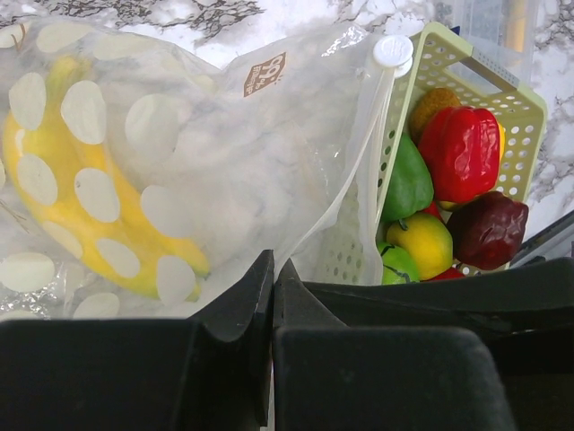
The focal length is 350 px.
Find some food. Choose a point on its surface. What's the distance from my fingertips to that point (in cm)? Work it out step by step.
Where the fingertips would meet: pixel (274, 264), depth ≈ 14.9 cm
Food: pixel (487, 228), depth ≈ 35.4 cm
Forward = object depth − fingertip depth = 35.4 − 14.9 = 20.5 cm
Right of the fingertips ≈ 20.8 cm
Down from the fingertips ≈ -1.0 cm
Straight-line distance = √(forward² + right² + down²) = √(20.5² + 20.8² + (-1.0)²) = 29.2 cm
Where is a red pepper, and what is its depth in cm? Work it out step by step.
Position in the image: (459, 147)
Edge pixels: (458, 107), (458, 202)
Size in the image = 202 − 107 = 95 px
Actual size ≈ 9.1 cm
Depth = focal length × actual size / size in the image = 350 × 9.1 / 95 = 33.5 cm
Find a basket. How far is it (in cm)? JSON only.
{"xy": [441, 51], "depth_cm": 32.8}
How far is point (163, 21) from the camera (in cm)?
27.9
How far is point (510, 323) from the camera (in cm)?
12.5
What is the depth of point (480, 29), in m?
0.386
